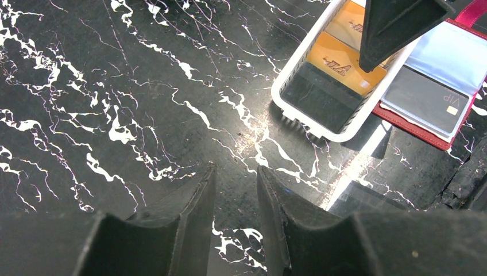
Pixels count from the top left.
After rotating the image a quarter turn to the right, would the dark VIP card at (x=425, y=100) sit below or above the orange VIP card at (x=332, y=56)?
below
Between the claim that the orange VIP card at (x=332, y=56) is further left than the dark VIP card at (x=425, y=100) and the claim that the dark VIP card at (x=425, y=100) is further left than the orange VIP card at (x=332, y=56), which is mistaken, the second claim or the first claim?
the second claim
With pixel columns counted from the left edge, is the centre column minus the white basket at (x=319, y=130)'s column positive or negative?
negative
